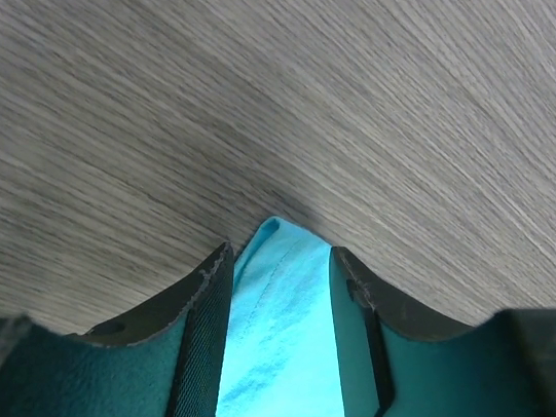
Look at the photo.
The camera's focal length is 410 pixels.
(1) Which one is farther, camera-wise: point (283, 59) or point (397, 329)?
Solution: point (283, 59)
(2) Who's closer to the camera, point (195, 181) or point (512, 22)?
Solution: point (195, 181)
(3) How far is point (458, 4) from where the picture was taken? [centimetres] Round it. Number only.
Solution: 15
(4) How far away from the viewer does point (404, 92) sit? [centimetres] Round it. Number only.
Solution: 16
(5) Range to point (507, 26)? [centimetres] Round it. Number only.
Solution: 16
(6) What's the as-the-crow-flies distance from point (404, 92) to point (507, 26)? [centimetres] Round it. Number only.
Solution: 6
